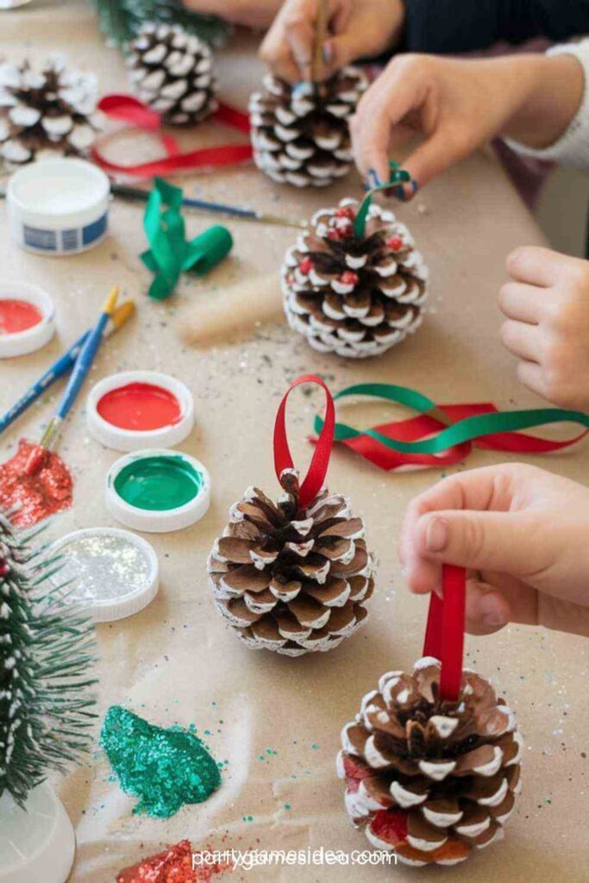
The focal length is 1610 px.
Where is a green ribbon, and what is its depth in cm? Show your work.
Position in the image: (176, 242)
Edge pixels: (159, 178), (184, 272)
Size in the image = sqrt((184 - 159)**2 + (272 - 178)**2) = 97 px
Physical size ~ 4.8 cm
Distance from the camera = focal length * physical size / size in the image = 1610 * 4.8 / 97 = 79.7 cm
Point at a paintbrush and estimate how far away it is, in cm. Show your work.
Position in the image: (209, 207)
Edge pixels: (110, 189), (306, 224)
Size in the image = sqrt((306 - 110)**2 + (224 - 189)**2) = 199 px
Physical size ~ 10.2 cm
Distance from the camera = focal length * physical size / size in the image = 1610 * 10.2 / 199 = 82.5 cm
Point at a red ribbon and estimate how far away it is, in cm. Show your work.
Position in the image: (170, 144)
Edge pixels: (94, 147), (251, 149)
Size in the image = sqrt((251 - 94)**2 + (149 - 147)**2) = 157 px
Physical size ~ 8.5 cm
Distance from the camera = focal length * physical size / size in the image = 1610 * 8.5 / 157 = 87.2 cm
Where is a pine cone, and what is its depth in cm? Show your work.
Position in the image: (431, 767)
Edge pixels: (429, 657), (433, 861)
Size in the image = sqrt((433 - 429)**2 + (861 - 657)**2) = 204 px
Physical size ~ 7.1 cm
Distance from the camera = focal length * physical size / size in the image = 1610 * 7.1 / 204 = 56.0 cm
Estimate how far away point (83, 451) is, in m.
0.689
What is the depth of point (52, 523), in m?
0.656
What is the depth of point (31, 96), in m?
0.816
